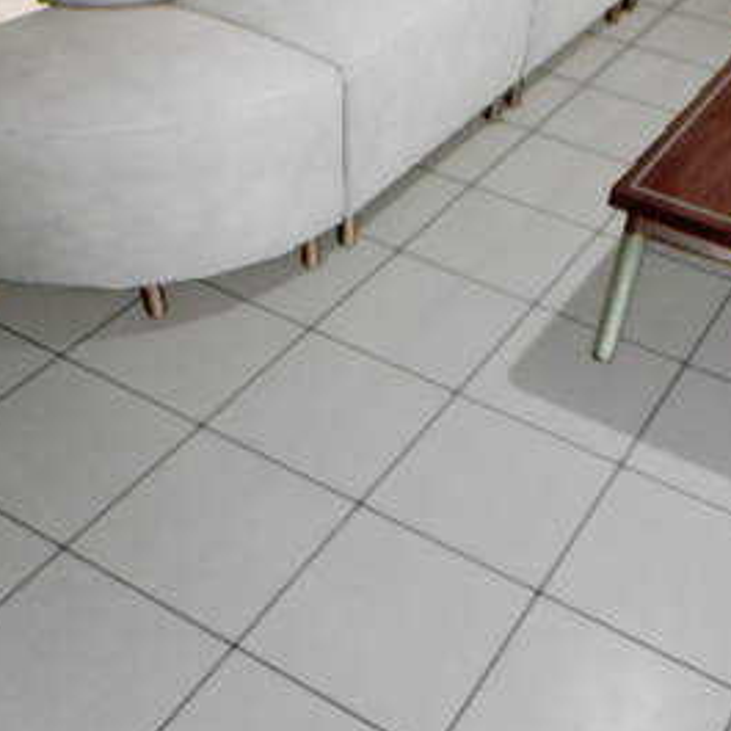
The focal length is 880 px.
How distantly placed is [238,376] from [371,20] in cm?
110

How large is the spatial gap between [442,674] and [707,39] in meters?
3.68

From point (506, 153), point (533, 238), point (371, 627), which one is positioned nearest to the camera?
point (371, 627)

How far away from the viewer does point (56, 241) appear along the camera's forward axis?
2.49 meters

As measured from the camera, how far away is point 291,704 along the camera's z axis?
1754 millimetres

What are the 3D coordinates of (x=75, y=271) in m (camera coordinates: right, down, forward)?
(-0.77, -0.22, 2.55)

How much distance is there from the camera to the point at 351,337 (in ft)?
8.86

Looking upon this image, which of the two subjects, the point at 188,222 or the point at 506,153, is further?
the point at 506,153

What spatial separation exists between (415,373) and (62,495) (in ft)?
3.31

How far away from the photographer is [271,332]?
107 inches

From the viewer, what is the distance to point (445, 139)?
130 inches

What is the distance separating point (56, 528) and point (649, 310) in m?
1.87

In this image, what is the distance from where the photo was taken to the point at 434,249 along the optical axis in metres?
3.07

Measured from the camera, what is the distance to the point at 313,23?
2774 mm

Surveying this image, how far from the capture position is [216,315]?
277 centimetres

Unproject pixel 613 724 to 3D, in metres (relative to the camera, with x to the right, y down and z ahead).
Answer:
(0.53, 0.75, 1.72)

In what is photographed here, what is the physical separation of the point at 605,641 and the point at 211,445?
112 cm

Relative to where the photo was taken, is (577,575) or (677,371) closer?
(577,575)

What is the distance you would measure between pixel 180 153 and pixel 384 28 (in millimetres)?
781

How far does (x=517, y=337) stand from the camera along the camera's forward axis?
2719 mm

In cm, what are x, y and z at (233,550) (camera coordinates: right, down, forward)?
(-31, 45, 208)

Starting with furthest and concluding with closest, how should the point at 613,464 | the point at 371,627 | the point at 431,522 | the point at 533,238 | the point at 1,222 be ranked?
1. the point at 533,238
2. the point at 1,222
3. the point at 613,464
4. the point at 431,522
5. the point at 371,627

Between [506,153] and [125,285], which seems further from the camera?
[506,153]
